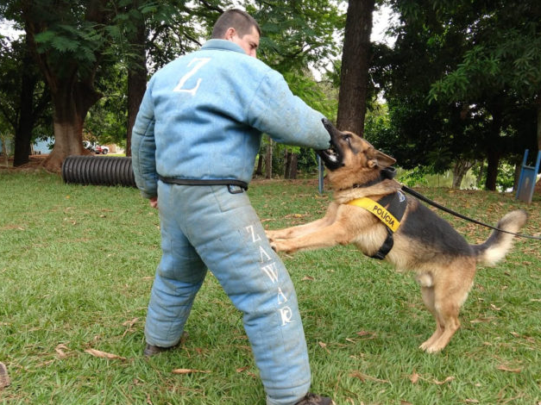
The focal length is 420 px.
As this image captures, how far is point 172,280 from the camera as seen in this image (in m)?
2.93

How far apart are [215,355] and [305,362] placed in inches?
39.3

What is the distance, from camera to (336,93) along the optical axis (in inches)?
1277

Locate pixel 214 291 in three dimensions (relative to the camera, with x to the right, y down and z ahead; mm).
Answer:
(-595, 949, 4457)

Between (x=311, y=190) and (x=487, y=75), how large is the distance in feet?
17.3

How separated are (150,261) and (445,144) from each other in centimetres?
1539

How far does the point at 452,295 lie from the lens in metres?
3.44

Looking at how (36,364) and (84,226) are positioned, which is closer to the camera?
(36,364)

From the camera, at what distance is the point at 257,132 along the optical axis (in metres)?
2.61

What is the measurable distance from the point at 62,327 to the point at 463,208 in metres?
8.50

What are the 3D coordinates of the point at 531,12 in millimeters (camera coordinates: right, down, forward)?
(6904, -5023, 10967)

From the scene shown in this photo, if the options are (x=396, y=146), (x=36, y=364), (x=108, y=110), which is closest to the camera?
(x=36, y=364)

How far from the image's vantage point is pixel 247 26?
267 centimetres

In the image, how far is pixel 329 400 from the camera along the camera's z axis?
8.39 ft

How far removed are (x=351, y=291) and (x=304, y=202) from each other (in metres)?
5.30

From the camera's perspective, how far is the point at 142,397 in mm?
2693

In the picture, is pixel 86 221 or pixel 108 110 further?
pixel 108 110

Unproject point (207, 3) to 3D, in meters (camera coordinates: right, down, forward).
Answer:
(-2.10, -6.64, 13.99)

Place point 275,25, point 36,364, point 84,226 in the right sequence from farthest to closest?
point 275,25
point 84,226
point 36,364

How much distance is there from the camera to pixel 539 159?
36.3 feet

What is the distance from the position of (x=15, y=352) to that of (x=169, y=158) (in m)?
2.00

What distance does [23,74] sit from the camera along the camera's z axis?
61.5 ft

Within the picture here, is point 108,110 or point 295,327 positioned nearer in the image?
point 295,327
